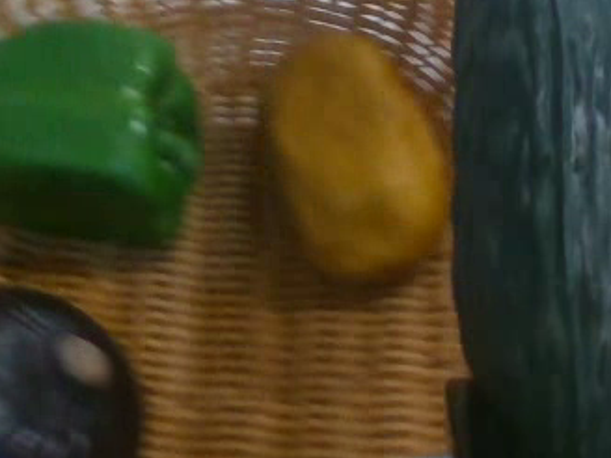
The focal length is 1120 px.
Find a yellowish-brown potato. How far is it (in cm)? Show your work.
Position in the image: (356, 155)
Edges: (336, 33), (385, 277)
Apparent size = √((385 − 336)² + (277 − 33)²) = 249 px
Physical size ≈ 8.8 cm
Depth = focal length × physical size ÷ apparent size = 1120 × 8.8 ÷ 249 = 39.6 cm
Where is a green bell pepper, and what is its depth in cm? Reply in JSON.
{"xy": [73, 131], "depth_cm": 36.9}
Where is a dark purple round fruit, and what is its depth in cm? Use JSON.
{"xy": [2, 417], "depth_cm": 31.3}
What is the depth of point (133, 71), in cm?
37.6
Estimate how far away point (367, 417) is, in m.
0.374
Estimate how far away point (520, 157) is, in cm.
15.4
